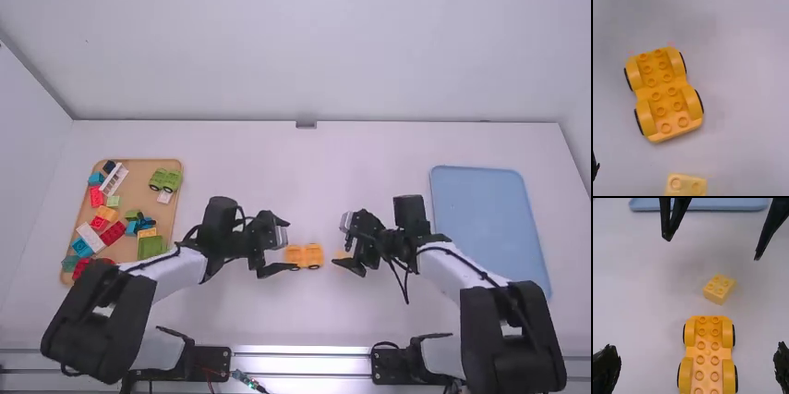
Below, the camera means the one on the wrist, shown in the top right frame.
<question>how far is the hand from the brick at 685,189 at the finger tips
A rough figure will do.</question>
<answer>It's 8 centimetres.</answer>
